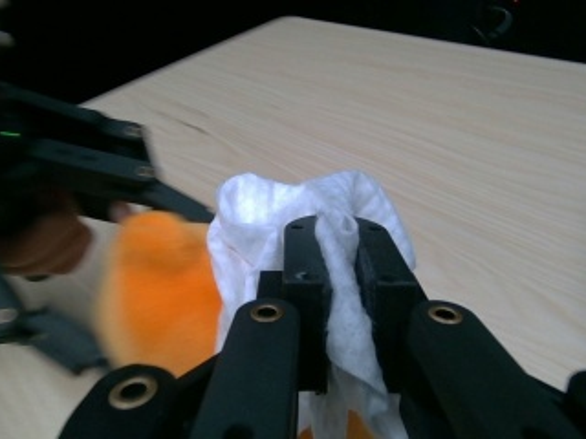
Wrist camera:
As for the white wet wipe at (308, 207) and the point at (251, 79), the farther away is the point at (251, 79).
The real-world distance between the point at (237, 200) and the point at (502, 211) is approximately 23cm.
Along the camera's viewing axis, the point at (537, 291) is 23cm out.
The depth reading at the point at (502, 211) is 29cm.
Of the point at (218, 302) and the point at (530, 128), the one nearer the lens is the point at (218, 302).
